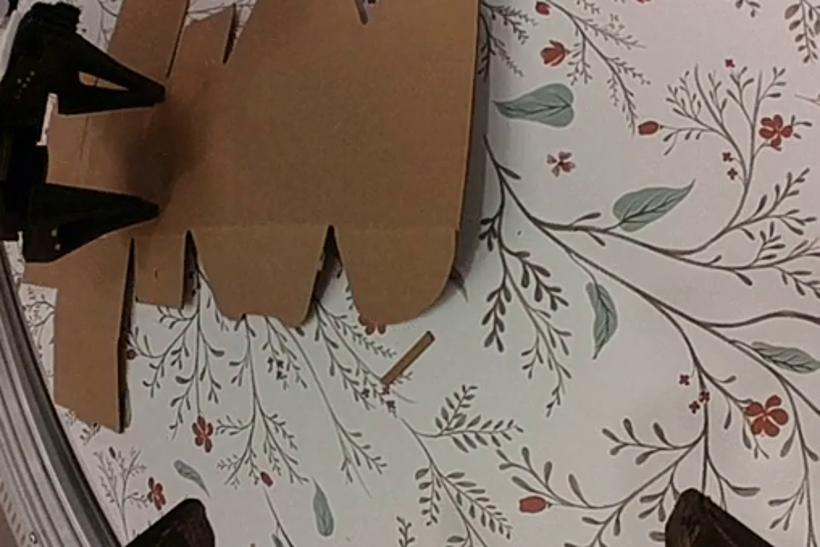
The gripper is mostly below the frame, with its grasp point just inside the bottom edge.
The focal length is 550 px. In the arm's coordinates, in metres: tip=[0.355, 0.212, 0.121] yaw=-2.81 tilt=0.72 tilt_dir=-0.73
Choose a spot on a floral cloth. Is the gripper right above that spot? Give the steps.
Floral cloth: pixel (698, 294)
Where the gripper would land: (559, 438)
Gap right in the picture ≈ 0.054 m
Gap up in the picture ≈ 0.050 m
Picture right, in the arm's axes = (cos(yaw), sin(yaw)) = (cos(-2.81), sin(-2.81)) = (-0.946, -0.326)
Picture up, in the arm's axes = (-sin(yaw), cos(yaw)) = (0.326, -0.946)
Move = gap right * picture right + gap up * picture up = 0.054 * (-0.946, -0.326) + 0.050 * (0.326, -0.946) = (-0.035, -0.065) m
Goal = tip + move = (0.355, 0.212) + (-0.035, -0.065) = (0.320, 0.147) m
Distance to move = sqrt((-0.035)^2 + (-0.065)^2) = 0.074 m
Lined up (within 0.02 m)? 0.074 >= 0.02, so no
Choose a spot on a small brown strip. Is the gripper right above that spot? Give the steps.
Small brown strip: pixel (425, 341)
Where the gripper would land: (559, 438)
Gap right in the picture ≈ -0.054 m
Gap up in the picture ≈ 0.039 m
Picture right, in the arm's axes = (cos(yaw), sin(yaw)) = (cos(-2.81), sin(-2.81)) = (-0.946, -0.326)
Picture up, in the arm's axes = (-sin(yaw), cos(yaw)) = (0.326, -0.946)
Move = gap right * picture right + gap up * picture up = -0.054 * (-0.946, -0.326) + 0.039 * (0.326, -0.946) = (0.064, -0.019) m
Goal = tip + move = (0.355, 0.212) + (0.064, -0.019) = (0.419, 0.193) m
Distance to move = sqrt(0.064^2 + (-0.019)^2) = 0.067 m
Lined up (within 0.02 m)? 0.067 >= 0.02, so no
